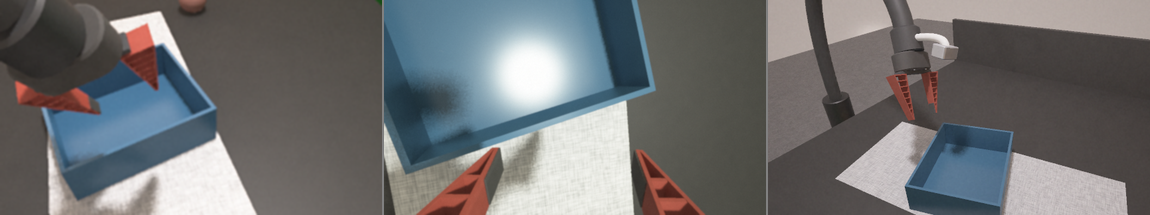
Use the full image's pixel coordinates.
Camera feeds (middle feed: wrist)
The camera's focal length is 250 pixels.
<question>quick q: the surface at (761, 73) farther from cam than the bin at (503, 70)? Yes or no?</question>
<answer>Yes.</answer>
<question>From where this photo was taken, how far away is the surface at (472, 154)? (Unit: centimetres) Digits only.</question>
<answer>25.3</answer>
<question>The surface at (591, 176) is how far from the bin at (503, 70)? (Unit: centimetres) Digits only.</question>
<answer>15.8</answer>
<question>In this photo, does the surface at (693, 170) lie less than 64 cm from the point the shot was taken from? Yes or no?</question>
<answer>Yes.</answer>
